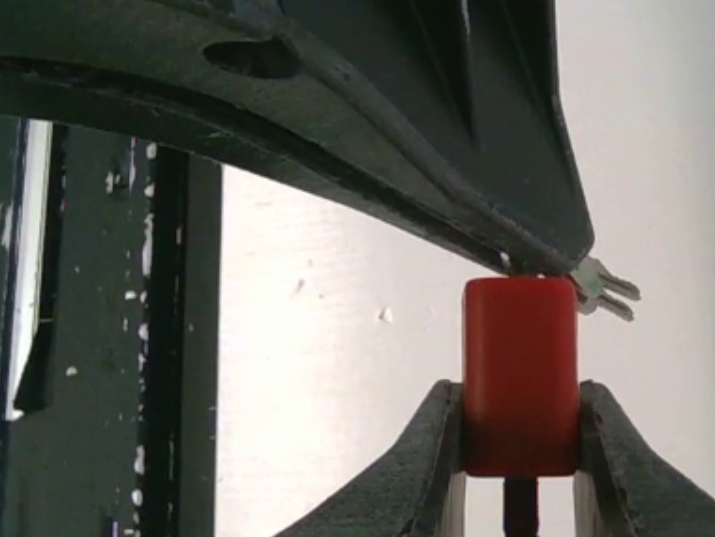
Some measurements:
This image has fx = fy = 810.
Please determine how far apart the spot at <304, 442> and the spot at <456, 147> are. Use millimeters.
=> 236 mm
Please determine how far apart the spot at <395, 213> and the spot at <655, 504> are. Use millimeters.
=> 59 mm
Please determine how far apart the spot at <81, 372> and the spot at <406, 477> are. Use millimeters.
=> 288 mm
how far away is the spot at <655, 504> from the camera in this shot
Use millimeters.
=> 84 mm
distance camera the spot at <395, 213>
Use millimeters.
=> 123 mm
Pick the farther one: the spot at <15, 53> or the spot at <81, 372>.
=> The spot at <81, 372>
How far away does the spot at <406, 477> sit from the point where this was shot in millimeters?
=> 98 mm
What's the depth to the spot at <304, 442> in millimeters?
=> 330 mm
